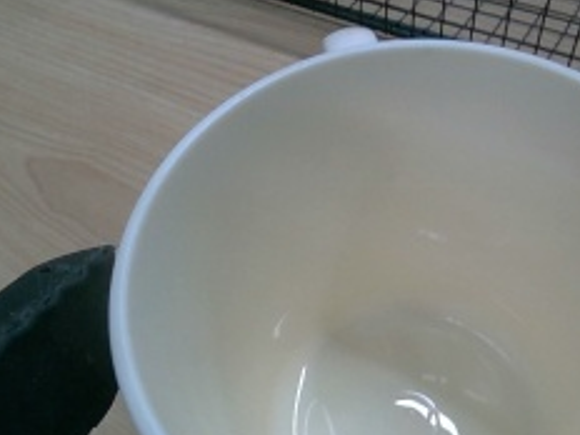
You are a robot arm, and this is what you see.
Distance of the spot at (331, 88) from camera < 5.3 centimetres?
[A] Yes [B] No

B

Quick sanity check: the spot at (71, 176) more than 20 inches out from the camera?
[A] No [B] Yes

A

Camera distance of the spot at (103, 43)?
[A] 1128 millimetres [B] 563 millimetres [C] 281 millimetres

C

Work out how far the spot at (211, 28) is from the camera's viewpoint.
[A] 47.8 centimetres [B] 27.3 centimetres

B

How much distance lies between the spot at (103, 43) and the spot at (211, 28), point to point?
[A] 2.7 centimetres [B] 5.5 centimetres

B

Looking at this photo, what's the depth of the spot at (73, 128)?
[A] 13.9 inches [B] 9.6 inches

B

